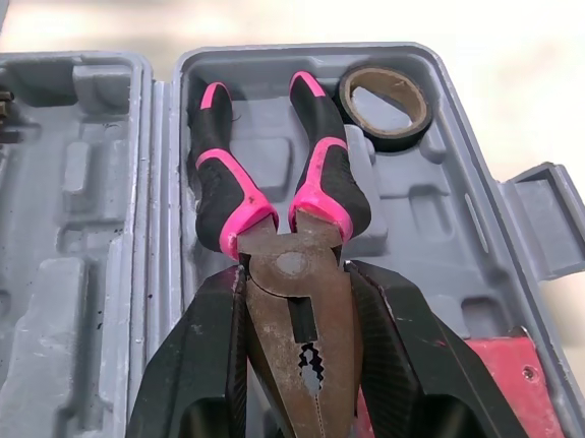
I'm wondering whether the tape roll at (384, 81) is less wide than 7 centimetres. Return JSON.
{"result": true}

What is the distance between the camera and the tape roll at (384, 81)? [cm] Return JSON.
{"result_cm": 18}

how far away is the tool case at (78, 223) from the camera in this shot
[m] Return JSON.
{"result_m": 0.15}

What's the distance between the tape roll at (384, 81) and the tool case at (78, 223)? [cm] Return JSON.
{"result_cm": 14}

